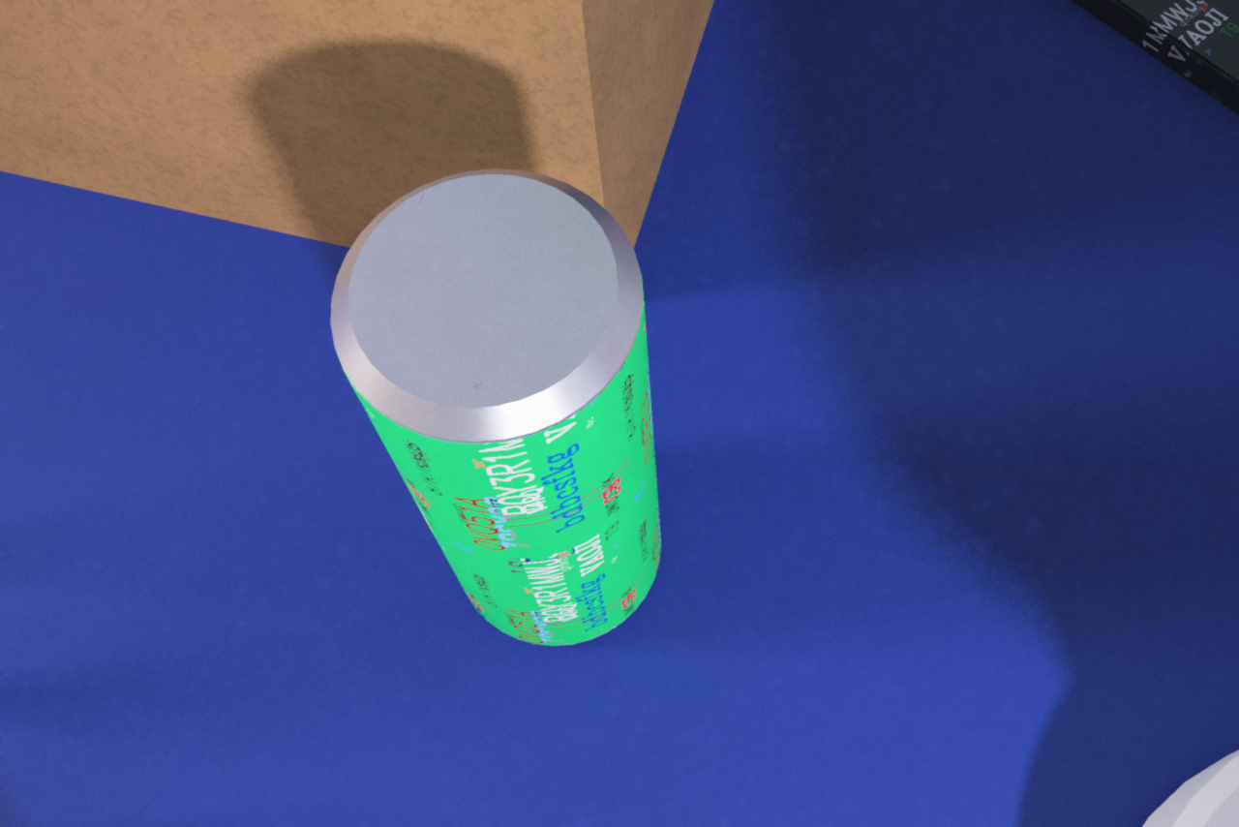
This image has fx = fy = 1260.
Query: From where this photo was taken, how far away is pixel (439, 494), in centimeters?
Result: 23.0 centimeters
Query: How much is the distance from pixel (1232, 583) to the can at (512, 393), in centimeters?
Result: 21.2 centimeters
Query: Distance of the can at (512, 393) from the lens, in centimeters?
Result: 20.1 centimeters
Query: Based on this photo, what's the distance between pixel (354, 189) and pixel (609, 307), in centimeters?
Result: 16.0 centimeters
